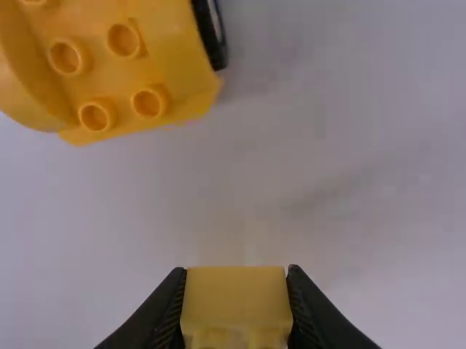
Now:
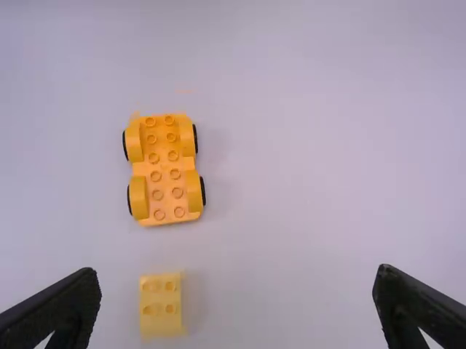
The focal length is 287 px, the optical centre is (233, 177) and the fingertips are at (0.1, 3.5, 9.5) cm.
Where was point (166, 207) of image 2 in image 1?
[110, 92]
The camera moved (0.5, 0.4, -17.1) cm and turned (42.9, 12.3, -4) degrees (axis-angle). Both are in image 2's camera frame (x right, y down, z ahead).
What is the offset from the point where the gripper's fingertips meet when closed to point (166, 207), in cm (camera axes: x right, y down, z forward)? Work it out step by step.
Match in image 1: (110, 92)
Lens distortion: small
With the camera's turn undone = (110, 92) rotated by (-42.9, -12.3, 4) degrees = (15, 310)
Shift in x = 15 − 166 = -151 px
Pixels from centre = 15 − 233 = -218 px
Depth = (focal length × move right − pixels from centre × move ahead) ÷ shift = (287 × 0.5 − (-218) × (-17.1)) ÷ (-151) = (143.5 − 3727.8) ÷ (-151) = -3584.3 ÷ (-151) = 23.7 cm
Right of the camera = (x − centre x) × depth ÷ focal length = (166 − 233) × 23.7 ÷ 287 = -5.5 cm
Down from the camera = (y − centre y) × depth ÷ focal length = (207 − 177) × 23.7 ÷ 287 = 2.5 cm
Offset = (right, down, depth) − fingertips = (-5.5, 2.5, 23.7) − (0.1, 3.5, 9.5) = (-5.6, -1.0, 14.2) cm
Would closing now pinch that exact spot? no
